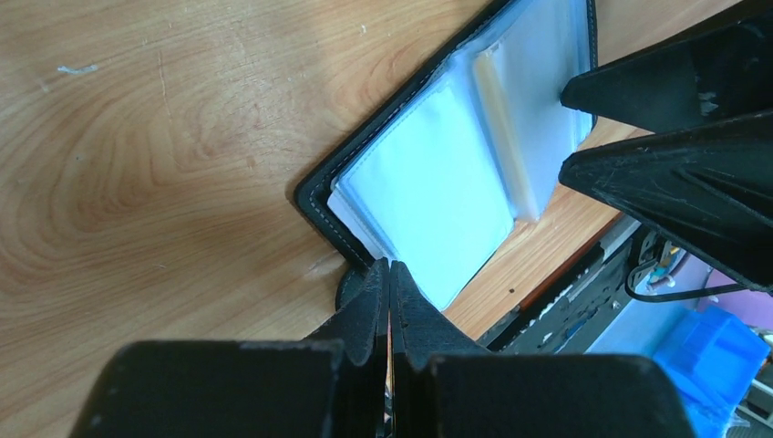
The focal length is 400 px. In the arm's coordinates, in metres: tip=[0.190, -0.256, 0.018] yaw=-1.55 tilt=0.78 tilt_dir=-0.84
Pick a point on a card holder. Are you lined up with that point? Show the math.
Card holder: at (473, 40)
Where the gripper would land, going straight down: (370, 255)
Offset right in the image ≈ 0.039 m
Offset up in the image ≈ 0.079 m
Image right, in the arm's axes = (cos(yaw), sin(yaw)) = (cos(-1.55), sin(-1.55)) = (0.021, -1.000)
Image up, in the arm's axes = (-sin(yaw), cos(yaw)) = (1.000, 0.021)
Move = offset right × image right + offset up × image up = 0.039 × (0.021, -1.000) + 0.079 × (1.000, 0.021) = (0.080, -0.037) m
New position = tip + move = (0.190, -0.256) + (0.080, -0.037) = (0.270, -0.293) m
Length of the move = √(0.080² + (-0.037)²) = 0.088 m
Lined up (within 0.02 m)? 0.088 ≥ 0.02, so no
